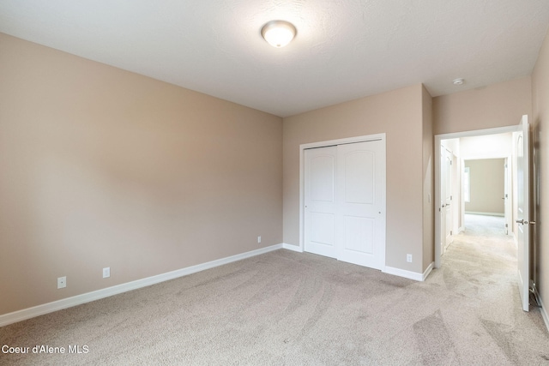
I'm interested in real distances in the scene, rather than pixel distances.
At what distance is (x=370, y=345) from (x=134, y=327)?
2.10 metres

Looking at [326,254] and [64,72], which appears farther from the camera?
[326,254]

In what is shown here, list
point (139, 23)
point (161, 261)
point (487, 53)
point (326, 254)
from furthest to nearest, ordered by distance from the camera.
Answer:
point (326, 254)
point (161, 261)
point (487, 53)
point (139, 23)

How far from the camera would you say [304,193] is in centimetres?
489

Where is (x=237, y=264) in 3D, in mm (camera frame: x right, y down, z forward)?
(-616, 1345, 4035)

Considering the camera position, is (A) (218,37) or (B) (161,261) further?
(B) (161,261)

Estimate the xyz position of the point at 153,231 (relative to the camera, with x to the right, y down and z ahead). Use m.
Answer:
(-1.61, 0.64, 3.28)

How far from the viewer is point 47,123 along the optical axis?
252cm

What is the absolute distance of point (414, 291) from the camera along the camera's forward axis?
3.01 m

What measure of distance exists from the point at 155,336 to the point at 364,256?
10.3 feet

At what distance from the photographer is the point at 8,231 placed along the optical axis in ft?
7.59

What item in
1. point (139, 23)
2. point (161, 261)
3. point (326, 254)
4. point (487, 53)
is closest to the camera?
point (139, 23)

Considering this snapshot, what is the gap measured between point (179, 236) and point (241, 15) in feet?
9.35

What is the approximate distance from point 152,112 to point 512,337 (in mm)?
4480

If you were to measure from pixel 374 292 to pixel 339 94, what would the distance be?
2865 millimetres

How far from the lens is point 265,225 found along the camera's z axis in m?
4.76

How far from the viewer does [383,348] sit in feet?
6.45

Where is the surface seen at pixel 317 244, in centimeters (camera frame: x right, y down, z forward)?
(83, 119, 470)

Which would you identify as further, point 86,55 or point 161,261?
point 161,261

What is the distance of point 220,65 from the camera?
2900mm

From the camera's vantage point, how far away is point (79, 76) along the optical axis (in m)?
2.71

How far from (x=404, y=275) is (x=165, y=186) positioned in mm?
3602

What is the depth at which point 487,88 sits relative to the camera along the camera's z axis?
343 cm
